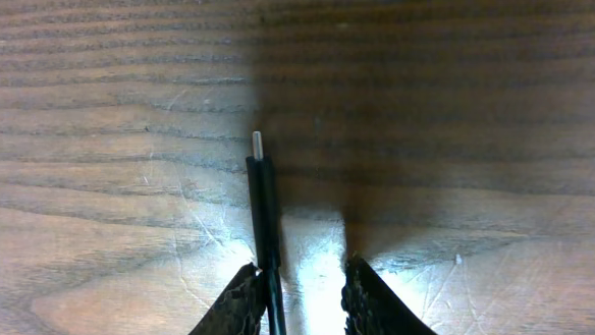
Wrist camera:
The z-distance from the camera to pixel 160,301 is 115 mm.
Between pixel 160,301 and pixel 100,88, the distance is 74 mm.
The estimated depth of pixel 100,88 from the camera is 89 mm.
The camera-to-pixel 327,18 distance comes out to 77 mm.
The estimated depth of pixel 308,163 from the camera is 90 mm.
